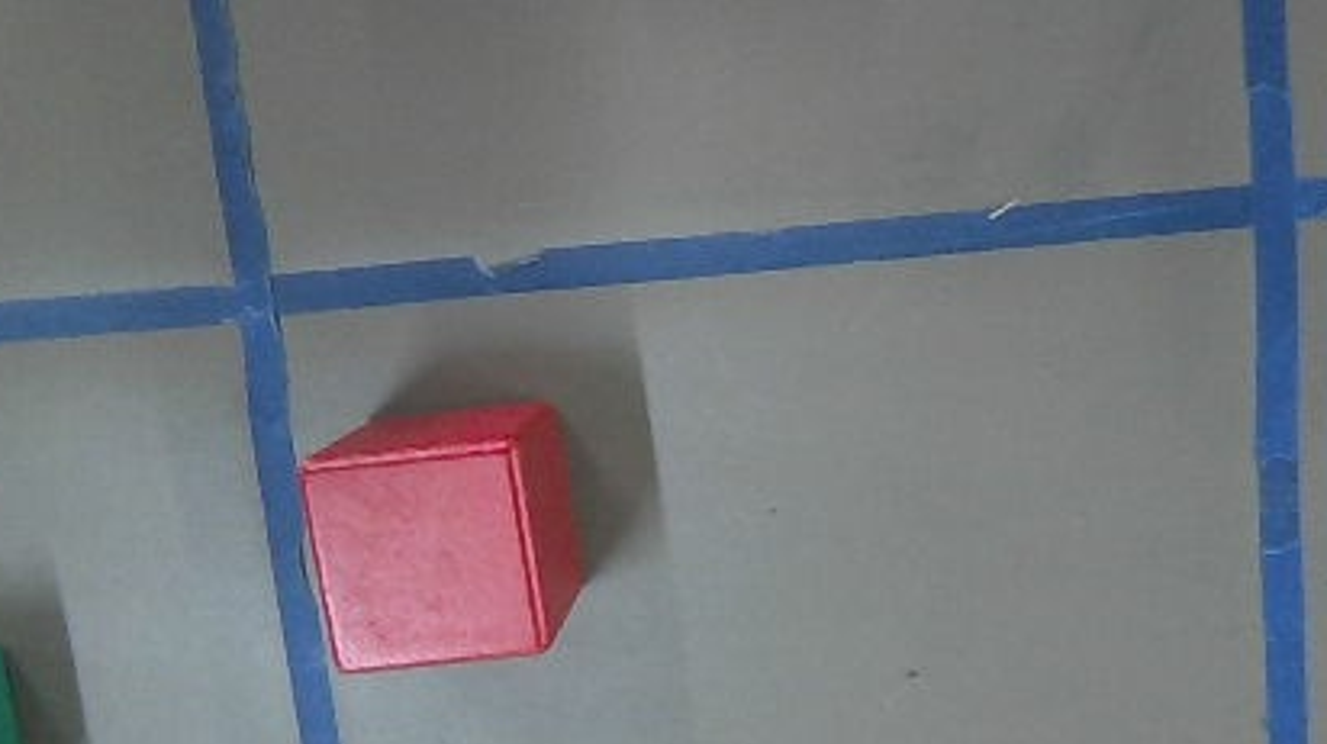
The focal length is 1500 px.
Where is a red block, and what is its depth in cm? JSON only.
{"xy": [442, 516], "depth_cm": 32.4}
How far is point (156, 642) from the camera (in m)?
0.384
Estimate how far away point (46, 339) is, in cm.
36.9
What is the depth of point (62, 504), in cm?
37.7
